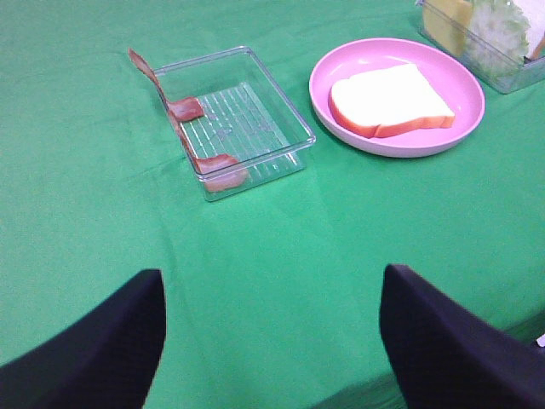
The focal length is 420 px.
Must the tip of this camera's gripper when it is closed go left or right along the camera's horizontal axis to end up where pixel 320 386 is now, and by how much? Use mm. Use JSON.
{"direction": "right", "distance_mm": 39}

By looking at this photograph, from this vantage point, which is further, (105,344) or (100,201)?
(100,201)

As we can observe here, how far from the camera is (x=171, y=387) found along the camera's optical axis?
1.095 ft

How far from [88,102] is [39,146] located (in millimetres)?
88

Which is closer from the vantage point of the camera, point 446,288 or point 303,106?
point 446,288

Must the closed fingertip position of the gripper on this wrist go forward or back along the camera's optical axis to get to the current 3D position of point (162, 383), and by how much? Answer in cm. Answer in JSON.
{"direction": "forward", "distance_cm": 21.5}

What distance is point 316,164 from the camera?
1.579ft

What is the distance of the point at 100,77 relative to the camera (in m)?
0.583

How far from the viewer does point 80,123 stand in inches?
20.68

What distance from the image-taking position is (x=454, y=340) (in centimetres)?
8.0

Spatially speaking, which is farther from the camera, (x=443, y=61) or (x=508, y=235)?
(x=443, y=61)

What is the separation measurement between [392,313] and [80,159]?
1.494 feet

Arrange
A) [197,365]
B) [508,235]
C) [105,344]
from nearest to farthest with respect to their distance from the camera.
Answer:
[105,344], [197,365], [508,235]

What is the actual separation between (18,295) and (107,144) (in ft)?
0.634

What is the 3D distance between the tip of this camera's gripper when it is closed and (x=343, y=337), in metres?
0.264

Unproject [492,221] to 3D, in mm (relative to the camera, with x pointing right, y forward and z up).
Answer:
(227, 434, -36)

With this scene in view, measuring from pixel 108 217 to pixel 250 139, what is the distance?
0.600 ft

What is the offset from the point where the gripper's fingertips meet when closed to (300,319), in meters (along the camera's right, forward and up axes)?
(0.026, 0.247, -0.085)

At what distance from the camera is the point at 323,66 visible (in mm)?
555

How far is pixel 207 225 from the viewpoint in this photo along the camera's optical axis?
429 millimetres

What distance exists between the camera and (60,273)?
39.5 centimetres

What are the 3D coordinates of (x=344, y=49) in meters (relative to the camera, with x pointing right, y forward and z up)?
(0.100, 0.573, 0.185)

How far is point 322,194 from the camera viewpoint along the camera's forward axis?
454 mm

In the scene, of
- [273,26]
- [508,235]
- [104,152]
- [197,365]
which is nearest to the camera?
[197,365]

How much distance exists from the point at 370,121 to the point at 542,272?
23.0 centimetres

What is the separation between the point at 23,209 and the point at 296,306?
0.300 metres

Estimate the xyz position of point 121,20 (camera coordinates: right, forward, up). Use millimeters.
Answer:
(-238, 676, 264)
